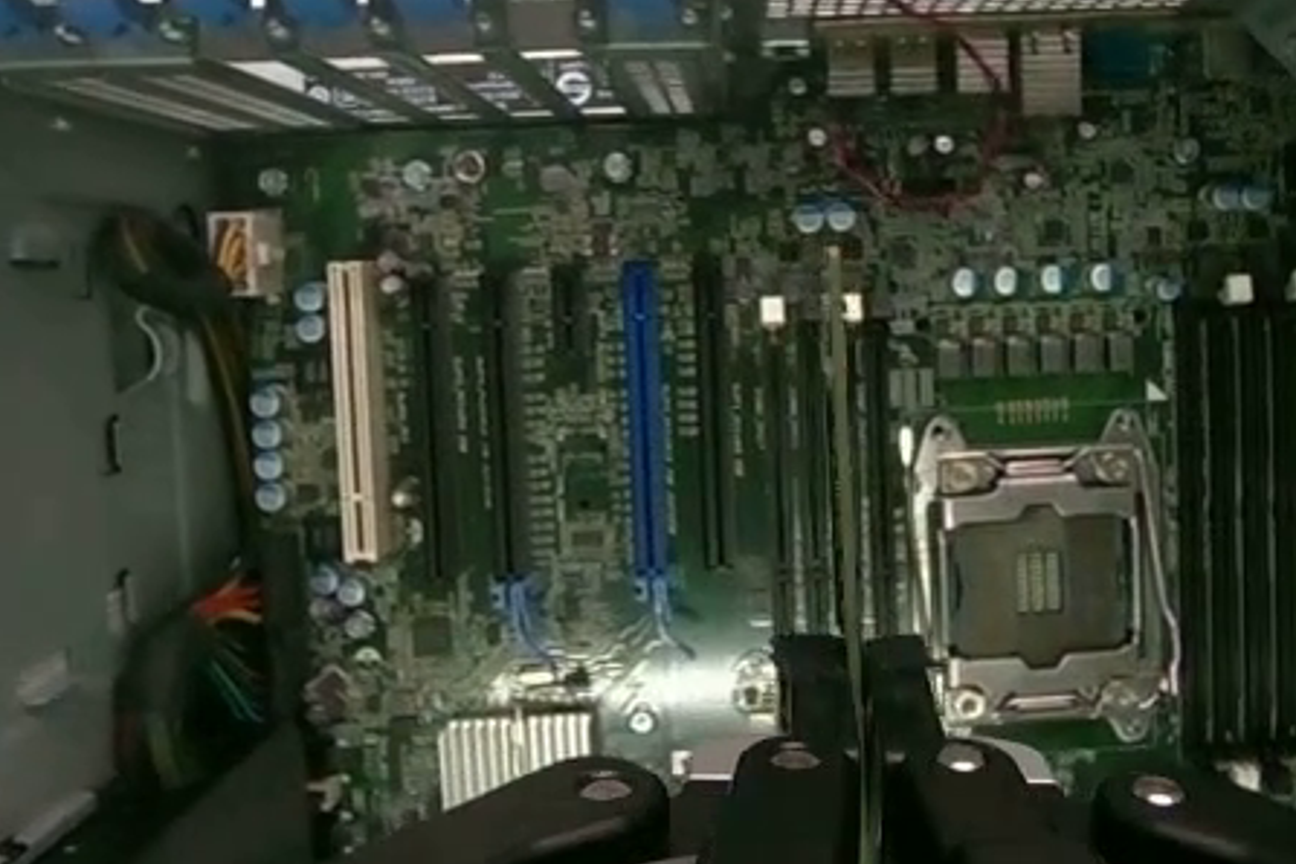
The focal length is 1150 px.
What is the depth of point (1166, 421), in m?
0.349
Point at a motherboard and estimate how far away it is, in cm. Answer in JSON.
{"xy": [624, 398], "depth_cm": 33.9}
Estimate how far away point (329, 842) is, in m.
0.338
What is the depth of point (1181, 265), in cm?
34.7
